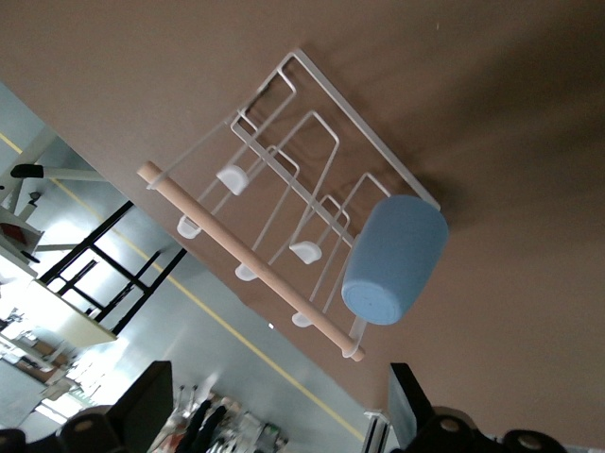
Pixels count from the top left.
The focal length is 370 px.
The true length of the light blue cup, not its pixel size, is 11.4 centimetres.
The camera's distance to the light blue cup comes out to 28.8 centimetres.
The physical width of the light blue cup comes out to 6.8 centimetres.
